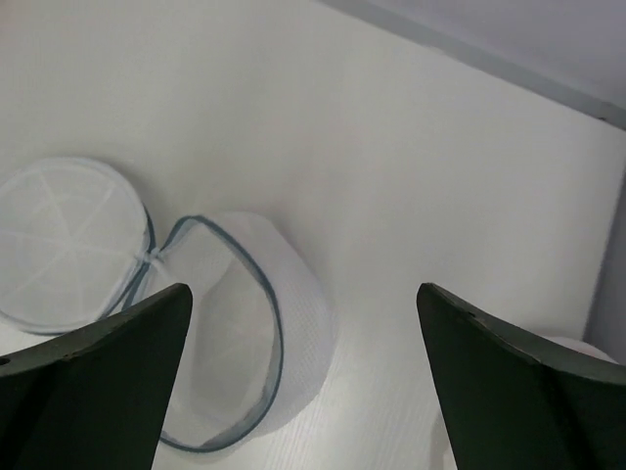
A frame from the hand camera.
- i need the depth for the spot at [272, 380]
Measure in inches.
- 9.8 in.
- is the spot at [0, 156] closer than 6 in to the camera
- No.
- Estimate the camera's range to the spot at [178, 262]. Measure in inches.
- 12.9 in.
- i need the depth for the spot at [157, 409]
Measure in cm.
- 11.6 cm.
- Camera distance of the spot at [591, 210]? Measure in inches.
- 16.6 in.
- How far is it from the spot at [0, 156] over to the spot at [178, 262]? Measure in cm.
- 21.1 cm.
